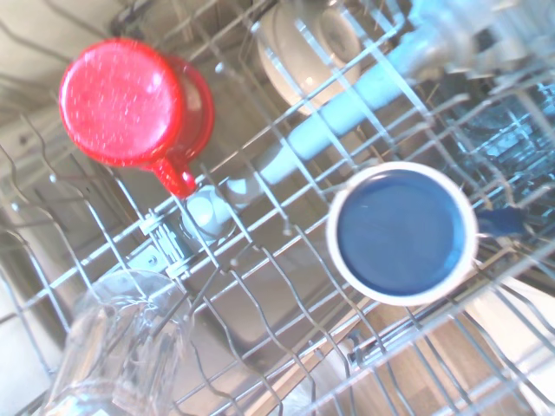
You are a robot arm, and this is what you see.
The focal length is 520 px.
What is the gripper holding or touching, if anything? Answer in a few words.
Nothing; no gripper is visible.
what is distance of point (310, 163) to the camera
about 40.9 centimetres
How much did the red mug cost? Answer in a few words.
Can't tell from the photo.
What depth would a depth sensor at the camera report for the red mug located at (130, 100)?
about 32.5 centimetres
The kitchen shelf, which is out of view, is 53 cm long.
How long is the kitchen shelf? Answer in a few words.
53 cm
What's the camera's distance to point (70, 252)?
about 42.1 centimetres
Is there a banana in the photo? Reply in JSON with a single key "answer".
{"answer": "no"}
